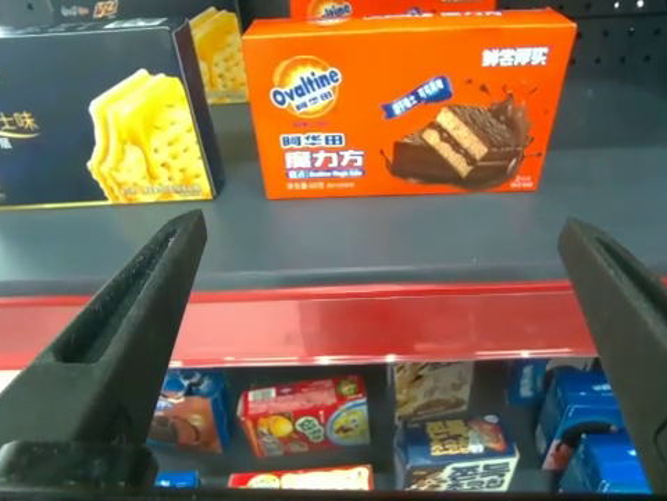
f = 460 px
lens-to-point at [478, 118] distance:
253 mm
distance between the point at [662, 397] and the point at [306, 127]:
215 mm
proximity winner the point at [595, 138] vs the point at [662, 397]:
The point at [662, 397]
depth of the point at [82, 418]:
68 mm
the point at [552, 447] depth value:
506 mm
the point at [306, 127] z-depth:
258 mm
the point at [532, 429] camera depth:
558 mm
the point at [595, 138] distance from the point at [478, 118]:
155 mm
